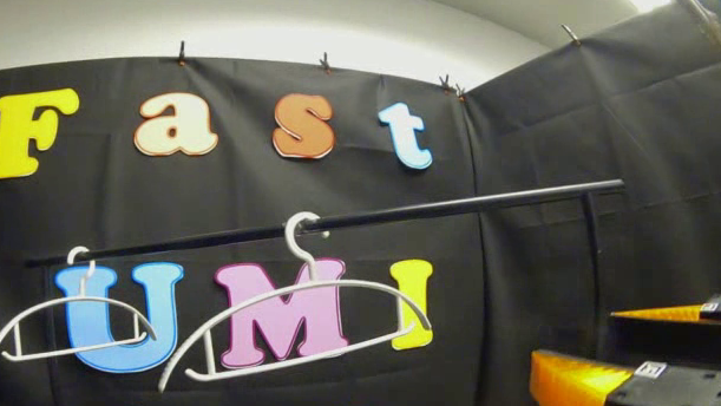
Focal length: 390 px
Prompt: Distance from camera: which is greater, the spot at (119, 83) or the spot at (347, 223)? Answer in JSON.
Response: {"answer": "spot at (119, 83)"}

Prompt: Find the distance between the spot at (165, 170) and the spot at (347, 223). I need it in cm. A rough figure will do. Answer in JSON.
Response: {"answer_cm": 69}

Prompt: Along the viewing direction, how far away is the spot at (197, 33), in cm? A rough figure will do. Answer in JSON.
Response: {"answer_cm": 134}

